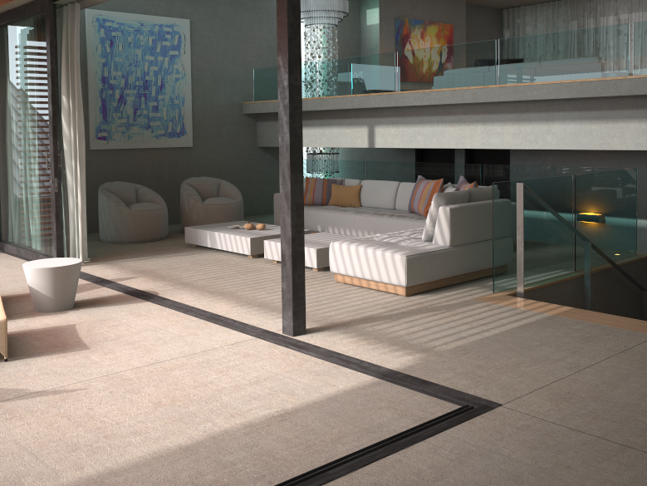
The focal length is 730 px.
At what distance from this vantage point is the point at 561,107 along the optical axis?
325 inches

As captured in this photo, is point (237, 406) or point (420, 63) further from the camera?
point (420, 63)

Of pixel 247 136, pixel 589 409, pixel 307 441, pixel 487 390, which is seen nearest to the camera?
pixel 307 441

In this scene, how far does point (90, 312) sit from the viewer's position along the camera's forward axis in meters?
6.21

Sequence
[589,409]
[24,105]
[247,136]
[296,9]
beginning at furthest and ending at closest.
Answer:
[247,136], [24,105], [296,9], [589,409]

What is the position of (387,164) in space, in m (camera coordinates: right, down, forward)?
(0.98, -1.20, 11.13)

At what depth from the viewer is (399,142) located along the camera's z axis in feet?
33.5

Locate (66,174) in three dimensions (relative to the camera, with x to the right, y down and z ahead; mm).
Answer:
(-2965, -791, 8511)

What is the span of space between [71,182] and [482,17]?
1134 cm

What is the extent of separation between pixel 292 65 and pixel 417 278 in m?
2.34

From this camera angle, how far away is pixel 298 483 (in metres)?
3.17

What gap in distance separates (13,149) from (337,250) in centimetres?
449

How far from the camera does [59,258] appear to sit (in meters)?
6.51

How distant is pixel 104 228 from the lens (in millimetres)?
9918

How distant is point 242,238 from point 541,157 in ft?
15.2

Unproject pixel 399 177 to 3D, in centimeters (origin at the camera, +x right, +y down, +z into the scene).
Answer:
(114, -99, 1098)

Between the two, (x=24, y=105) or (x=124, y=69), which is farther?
(x=124, y=69)

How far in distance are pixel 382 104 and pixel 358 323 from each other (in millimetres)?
5042

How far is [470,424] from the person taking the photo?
370cm

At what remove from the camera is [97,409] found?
408 cm

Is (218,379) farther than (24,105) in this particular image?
No

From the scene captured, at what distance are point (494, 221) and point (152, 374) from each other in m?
3.29

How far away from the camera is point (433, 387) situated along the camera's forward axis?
4.22 m
